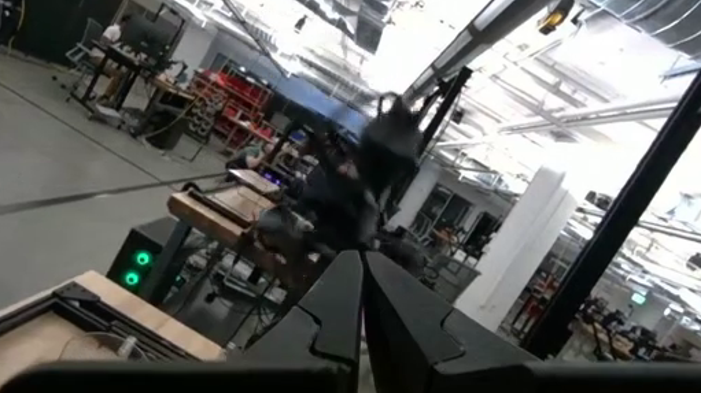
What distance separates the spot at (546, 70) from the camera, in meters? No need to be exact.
4.1
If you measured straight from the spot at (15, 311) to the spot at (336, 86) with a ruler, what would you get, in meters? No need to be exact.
4.9
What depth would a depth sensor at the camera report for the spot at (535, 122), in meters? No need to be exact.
4.7
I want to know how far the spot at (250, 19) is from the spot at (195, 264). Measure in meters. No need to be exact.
3.7
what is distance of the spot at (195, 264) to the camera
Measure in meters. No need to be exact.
2.6
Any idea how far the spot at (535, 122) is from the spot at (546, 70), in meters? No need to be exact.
0.7
